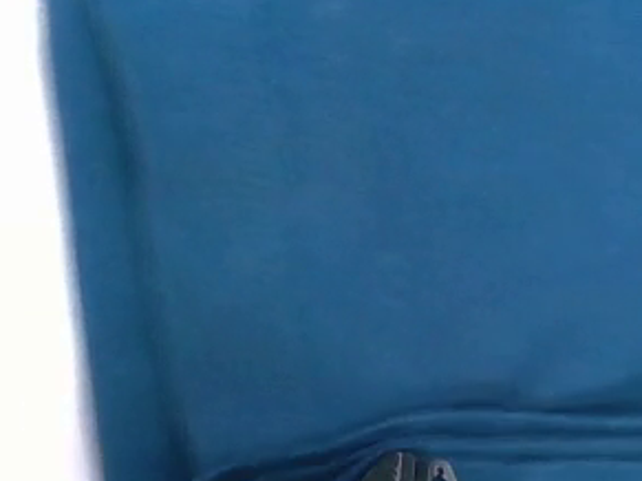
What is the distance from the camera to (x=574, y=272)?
0.539 ft

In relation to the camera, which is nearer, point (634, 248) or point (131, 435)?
point (131, 435)

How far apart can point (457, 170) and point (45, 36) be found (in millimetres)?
69

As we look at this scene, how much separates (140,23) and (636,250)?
0.101 metres

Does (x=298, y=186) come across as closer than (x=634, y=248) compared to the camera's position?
Yes

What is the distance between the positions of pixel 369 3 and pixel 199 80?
1.21 inches

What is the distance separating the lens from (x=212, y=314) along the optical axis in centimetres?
14.4

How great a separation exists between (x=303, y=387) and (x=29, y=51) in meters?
0.066

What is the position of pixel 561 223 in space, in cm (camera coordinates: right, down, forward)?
(4.6, -0.3, 16.3)

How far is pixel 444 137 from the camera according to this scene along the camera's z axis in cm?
15.3

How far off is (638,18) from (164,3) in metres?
0.087

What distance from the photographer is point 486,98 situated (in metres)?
0.155

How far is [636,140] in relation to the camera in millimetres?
166

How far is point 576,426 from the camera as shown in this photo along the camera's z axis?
0.539 ft

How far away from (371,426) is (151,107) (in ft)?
0.211

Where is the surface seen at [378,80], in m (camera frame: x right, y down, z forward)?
(0.010, -0.027, 0.148)

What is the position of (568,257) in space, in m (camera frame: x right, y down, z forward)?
(0.048, 0.003, 0.163)

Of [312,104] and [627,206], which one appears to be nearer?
[312,104]

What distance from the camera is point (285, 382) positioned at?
148mm

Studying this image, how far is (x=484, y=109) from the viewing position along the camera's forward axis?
0.155 metres

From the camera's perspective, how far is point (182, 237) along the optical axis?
0.142 m
